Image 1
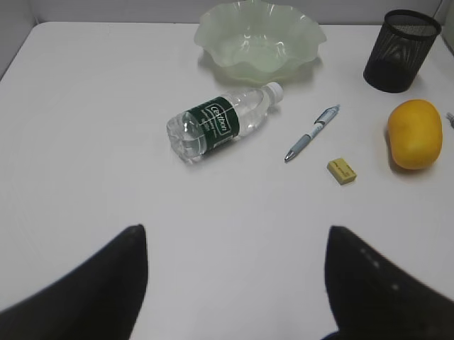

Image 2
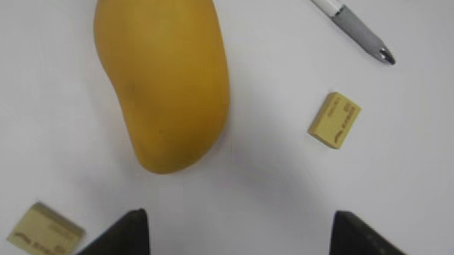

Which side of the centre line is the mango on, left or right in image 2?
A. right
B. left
B. left
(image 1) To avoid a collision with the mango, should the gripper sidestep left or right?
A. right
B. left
B. left
